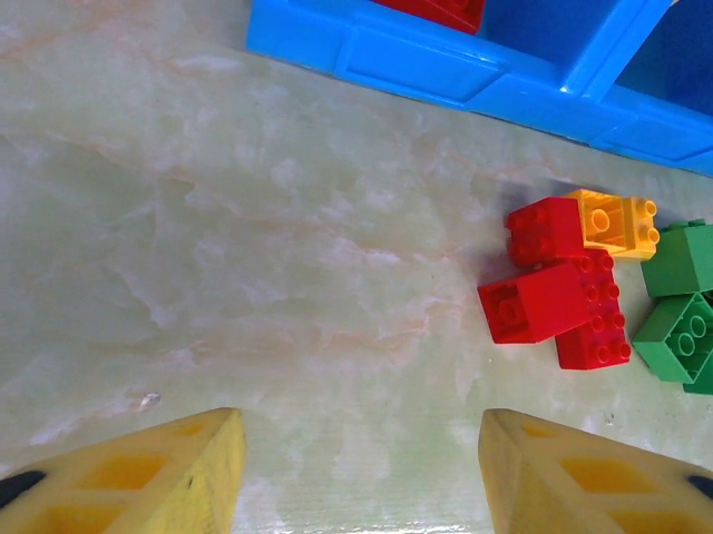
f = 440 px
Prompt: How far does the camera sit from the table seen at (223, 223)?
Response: Estimated at 0.195 m.

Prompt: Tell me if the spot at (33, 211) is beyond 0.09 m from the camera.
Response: Yes.

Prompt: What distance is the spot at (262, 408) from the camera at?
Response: Approximately 0.188 m.

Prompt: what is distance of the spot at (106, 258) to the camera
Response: That's 0.177 m.

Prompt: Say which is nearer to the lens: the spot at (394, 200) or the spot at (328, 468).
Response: The spot at (328, 468) is closer.

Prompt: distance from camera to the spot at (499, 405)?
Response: Maybe 0.227 m.

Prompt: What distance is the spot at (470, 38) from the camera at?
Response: The camera is 0.189 m from the spot at (470, 38).

